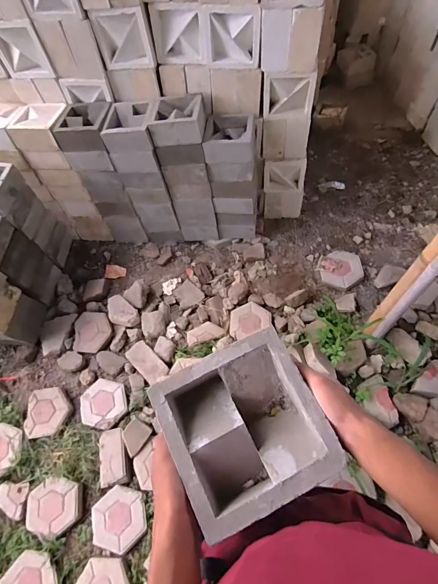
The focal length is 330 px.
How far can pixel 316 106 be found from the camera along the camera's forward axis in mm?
2288

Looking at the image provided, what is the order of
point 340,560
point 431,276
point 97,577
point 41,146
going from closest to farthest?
1. point 340,560
2. point 431,276
3. point 97,577
4. point 41,146

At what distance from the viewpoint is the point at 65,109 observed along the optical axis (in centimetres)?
142.6

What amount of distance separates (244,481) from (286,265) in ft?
4.720

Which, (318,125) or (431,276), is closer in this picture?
(431,276)

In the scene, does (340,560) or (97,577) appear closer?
(340,560)

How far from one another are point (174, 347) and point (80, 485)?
671mm

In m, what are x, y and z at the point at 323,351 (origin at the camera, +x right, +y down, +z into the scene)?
(0.461, 0.263, 1.473)

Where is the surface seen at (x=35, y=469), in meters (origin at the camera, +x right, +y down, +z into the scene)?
(-0.754, 0.732, 1.380)

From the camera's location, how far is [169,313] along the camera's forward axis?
67.97 inches

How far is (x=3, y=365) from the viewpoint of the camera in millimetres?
1679

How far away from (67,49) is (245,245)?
1150 millimetres

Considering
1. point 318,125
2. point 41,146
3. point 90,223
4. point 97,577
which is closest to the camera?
point 97,577

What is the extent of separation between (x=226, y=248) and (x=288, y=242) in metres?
0.352

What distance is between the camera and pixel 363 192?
1.996 metres

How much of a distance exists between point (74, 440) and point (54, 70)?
5.061 ft

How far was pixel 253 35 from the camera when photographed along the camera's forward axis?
119.1 cm

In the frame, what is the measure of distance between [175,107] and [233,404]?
4.270ft

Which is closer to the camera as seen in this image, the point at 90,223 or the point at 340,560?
the point at 340,560

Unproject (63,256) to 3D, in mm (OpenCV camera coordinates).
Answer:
(-896, -208, 1925)

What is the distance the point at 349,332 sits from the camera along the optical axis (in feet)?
5.199

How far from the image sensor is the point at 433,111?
206.3 centimetres

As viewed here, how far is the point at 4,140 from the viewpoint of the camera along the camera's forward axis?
1437mm
